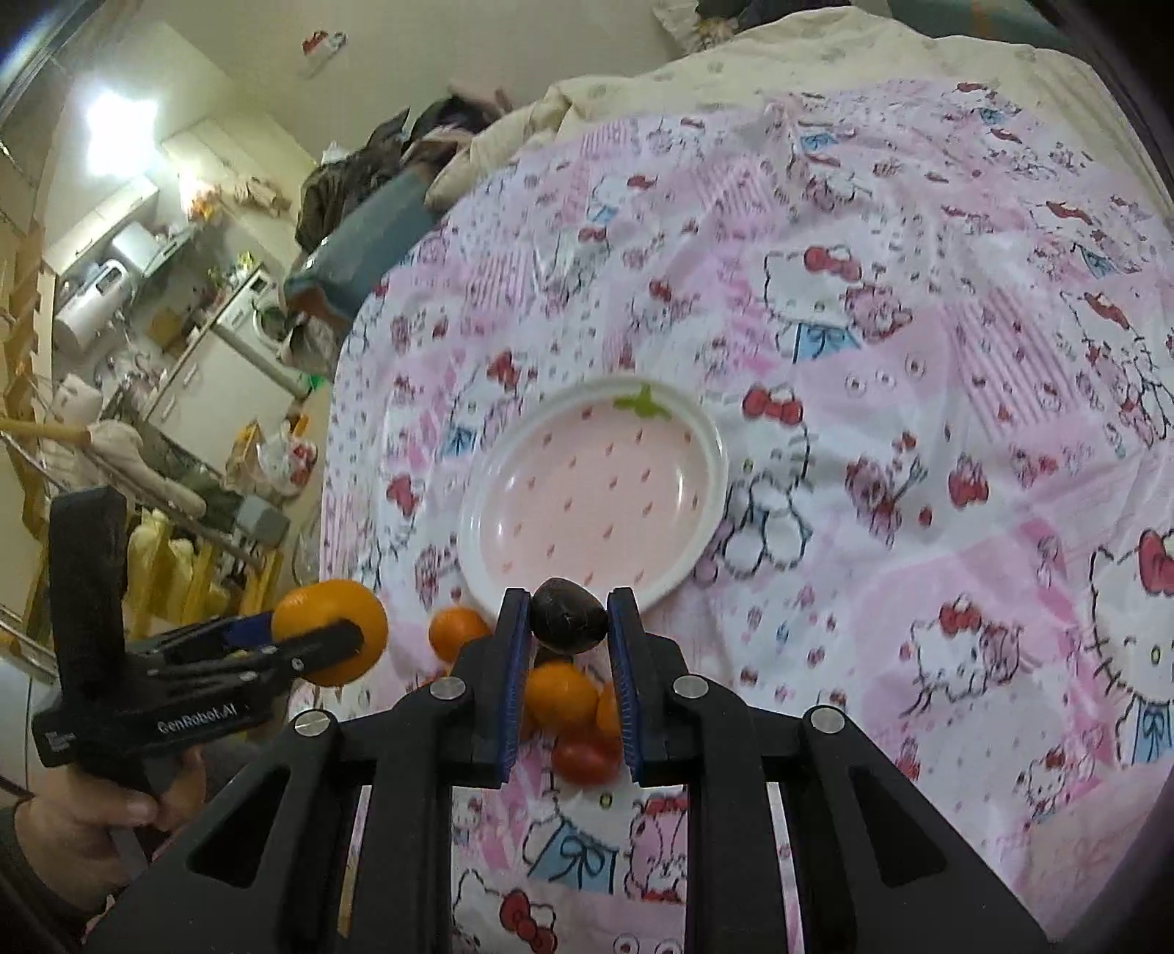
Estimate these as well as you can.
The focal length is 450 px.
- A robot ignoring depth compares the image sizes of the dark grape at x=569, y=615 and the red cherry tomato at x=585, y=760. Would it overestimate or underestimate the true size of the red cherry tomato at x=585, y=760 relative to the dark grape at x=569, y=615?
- Underestimate.
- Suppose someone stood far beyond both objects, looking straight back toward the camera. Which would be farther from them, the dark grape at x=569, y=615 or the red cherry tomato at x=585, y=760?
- The dark grape.
